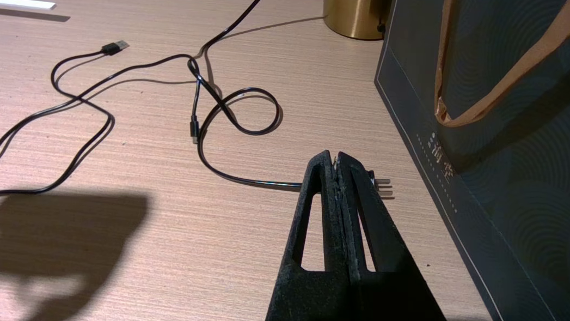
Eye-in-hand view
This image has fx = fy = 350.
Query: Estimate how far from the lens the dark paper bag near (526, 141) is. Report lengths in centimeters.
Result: 21.0
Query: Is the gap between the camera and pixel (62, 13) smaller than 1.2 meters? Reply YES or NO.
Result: YES
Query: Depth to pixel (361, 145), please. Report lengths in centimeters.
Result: 38.5
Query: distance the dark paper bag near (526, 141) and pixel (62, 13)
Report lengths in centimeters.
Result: 63.0
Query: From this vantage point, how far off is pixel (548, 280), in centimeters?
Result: 20.4
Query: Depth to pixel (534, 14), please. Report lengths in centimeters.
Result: 18.8
